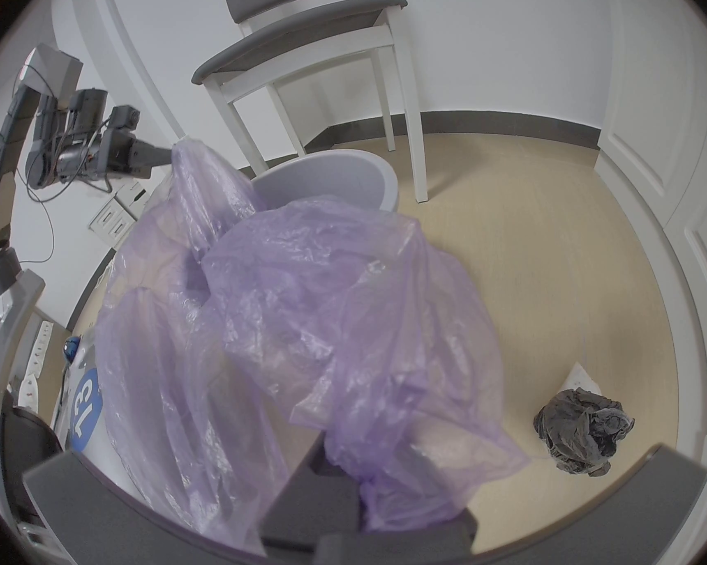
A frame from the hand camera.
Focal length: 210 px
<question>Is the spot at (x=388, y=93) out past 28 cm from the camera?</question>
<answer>Yes</answer>
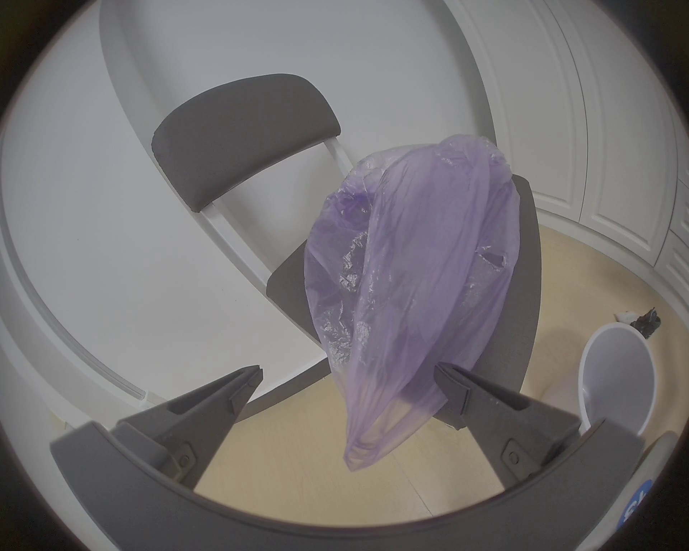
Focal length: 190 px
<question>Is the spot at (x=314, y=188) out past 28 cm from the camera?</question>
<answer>Yes</answer>
